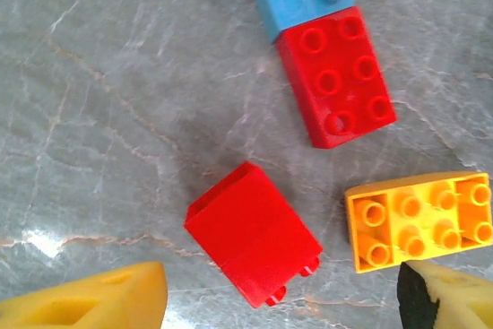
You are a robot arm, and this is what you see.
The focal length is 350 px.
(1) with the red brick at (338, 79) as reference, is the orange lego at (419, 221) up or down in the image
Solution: down
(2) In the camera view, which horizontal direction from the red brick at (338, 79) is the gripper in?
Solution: left
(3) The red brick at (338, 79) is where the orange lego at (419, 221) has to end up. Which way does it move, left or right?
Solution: left
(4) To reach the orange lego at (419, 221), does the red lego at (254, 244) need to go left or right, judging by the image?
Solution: right
